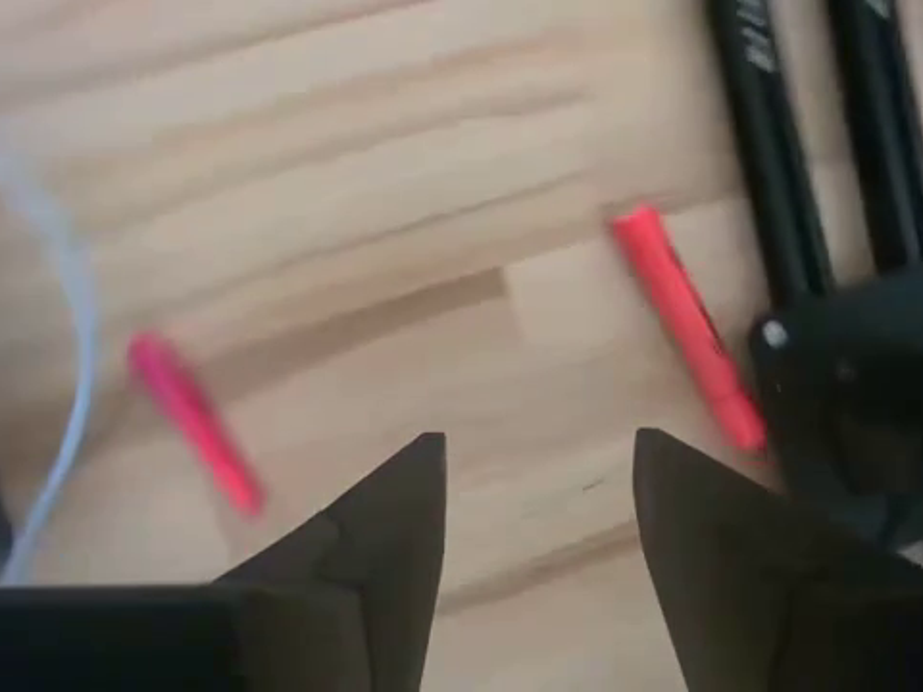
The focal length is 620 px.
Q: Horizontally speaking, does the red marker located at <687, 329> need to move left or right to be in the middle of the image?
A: left
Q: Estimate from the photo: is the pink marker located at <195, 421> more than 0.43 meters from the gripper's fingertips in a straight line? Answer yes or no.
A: No
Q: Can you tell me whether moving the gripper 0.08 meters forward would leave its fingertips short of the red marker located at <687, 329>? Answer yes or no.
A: Yes
